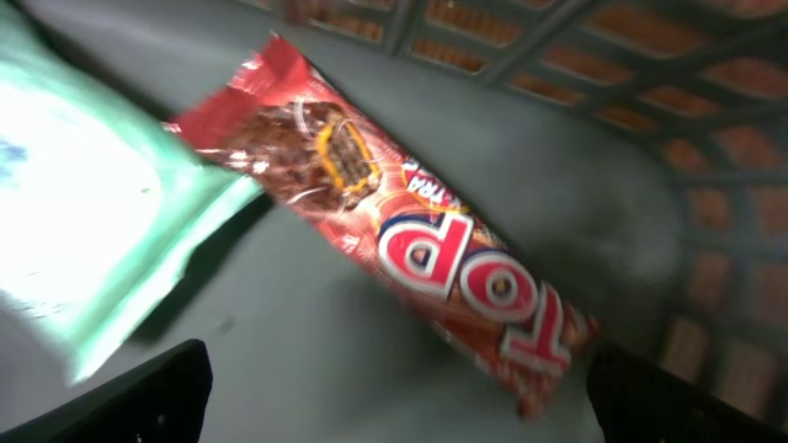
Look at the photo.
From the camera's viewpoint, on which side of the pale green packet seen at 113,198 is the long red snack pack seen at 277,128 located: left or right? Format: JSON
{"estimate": "right"}
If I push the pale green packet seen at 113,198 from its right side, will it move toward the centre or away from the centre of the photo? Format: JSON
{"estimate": "away from the centre"}
